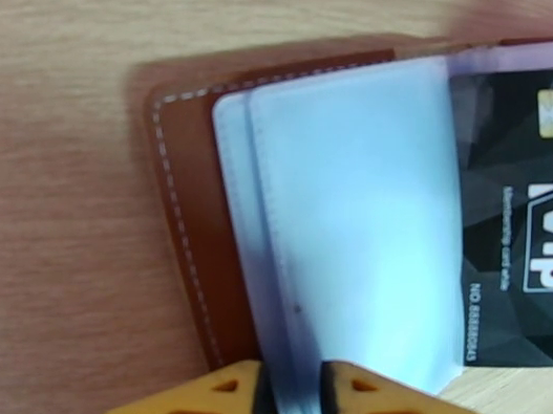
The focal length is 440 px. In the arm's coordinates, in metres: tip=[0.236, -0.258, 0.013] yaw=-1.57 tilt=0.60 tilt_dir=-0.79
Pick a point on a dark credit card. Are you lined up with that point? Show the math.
Dark credit card: at (551, 143)
Spot straight below the gripper: (294, 374)
Gap right in the image ≈ 0.060 m
Gap up in the image ≈ 0.052 m
Image right, in the arm's axes = (cos(yaw), sin(yaw)) = (cos(-1.57), sin(-1.57)) = (0.001, -1.000)
Image up, in the arm's axes = (-sin(yaw), cos(yaw)) = (1.000, 0.001)
Move = gap right × image right + gap up × image up = 0.060 × (0.001, -1.000) + 0.052 × (1.000, 0.001) = (0.052, -0.060) m
Target = tip + move = (0.236, -0.258) + (0.052, -0.060) = (0.288, -0.318) m
Length of the move = √(0.052² + (-0.060)²) = 0.079 m
Lined up (within 0.02 m)? 0.079 ≥ 0.02, so no
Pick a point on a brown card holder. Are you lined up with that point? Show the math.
Brown card holder: at (182, 89)
Spot straight below the gripper: (294, 374)
Gap right in the image ≈ -0.022 m
Gap up in the image ≈ 0.062 m
Image right, in the arm's axes = (cos(yaw), sin(yaw)) = (cos(-1.57), sin(-1.57)) = (0.001, -1.000)
Image up, in the arm's axes = (-sin(yaw), cos(yaw)) = (1.000, 0.001)
Move = gap right × image right + gap up × image up = -0.022 × (0.001, -1.000) + 0.062 × (1.000, 0.001) = (0.062, 0.022) m
Target = tip + move = (0.236, -0.258) + (0.062, 0.022) = (0.298, -0.236) m
Length of the move = √(0.062² + 0.022²) = 0.066 m
Lined up (within 0.02 m)? 0.066 ≥ 0.02, so no
